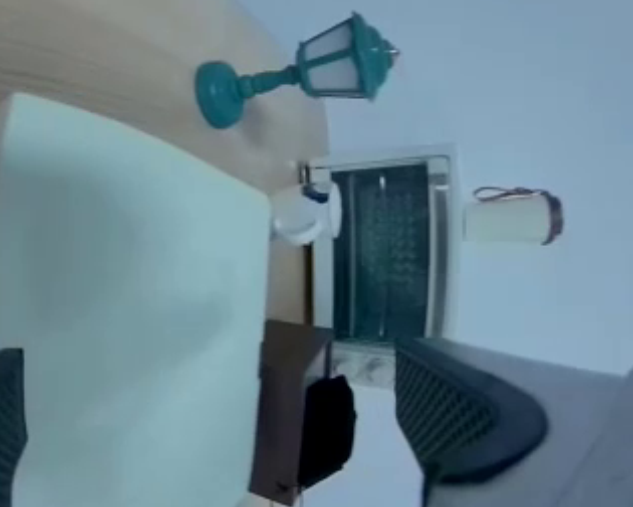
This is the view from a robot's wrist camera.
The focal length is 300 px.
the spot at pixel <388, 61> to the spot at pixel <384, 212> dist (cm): 32.0
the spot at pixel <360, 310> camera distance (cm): 59.9
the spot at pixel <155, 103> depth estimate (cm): 23.0
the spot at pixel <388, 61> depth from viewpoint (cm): 25.5
